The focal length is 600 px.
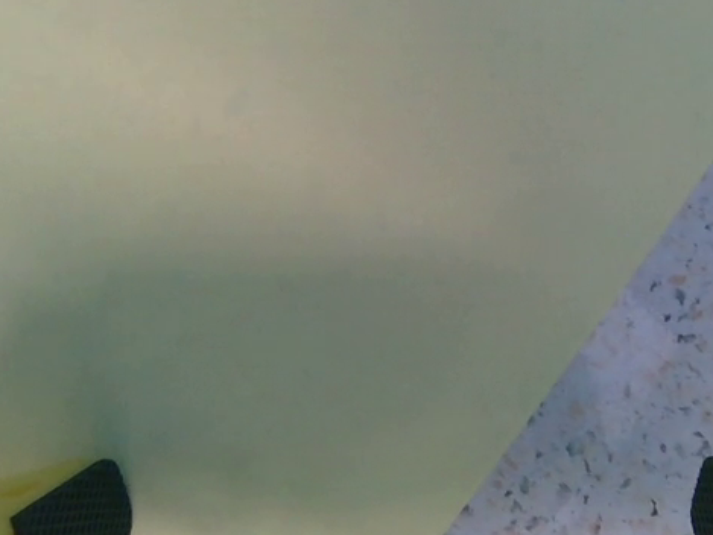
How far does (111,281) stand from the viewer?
0.311ft

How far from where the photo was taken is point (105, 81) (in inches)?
3.66

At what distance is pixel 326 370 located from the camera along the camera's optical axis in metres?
0.100

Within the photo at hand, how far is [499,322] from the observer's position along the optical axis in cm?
10.4

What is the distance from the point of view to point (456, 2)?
0.099 metres

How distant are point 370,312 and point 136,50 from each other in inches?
2.16

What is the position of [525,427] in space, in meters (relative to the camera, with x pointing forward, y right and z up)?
(0.106, 0.031, -0.029)

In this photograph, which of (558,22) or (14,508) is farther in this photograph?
(558,22)

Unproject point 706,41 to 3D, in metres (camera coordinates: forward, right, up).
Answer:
(0.106, 0.065, 0.042)

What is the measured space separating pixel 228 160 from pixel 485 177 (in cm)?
4.3

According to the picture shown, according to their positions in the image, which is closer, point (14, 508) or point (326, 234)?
point (14, 508)

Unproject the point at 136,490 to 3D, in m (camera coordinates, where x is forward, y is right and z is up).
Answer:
(0.097, -0.035, -0.036)

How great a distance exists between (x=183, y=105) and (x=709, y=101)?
0.094 meters

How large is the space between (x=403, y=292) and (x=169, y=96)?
0.049m

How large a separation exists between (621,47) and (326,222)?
0.203 ft

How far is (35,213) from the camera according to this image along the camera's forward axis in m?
0.093

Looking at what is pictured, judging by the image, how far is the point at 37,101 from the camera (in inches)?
3.61

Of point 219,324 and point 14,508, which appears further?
point 219,324

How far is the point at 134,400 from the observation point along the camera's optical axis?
9.6 cm

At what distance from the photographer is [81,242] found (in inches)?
3.70
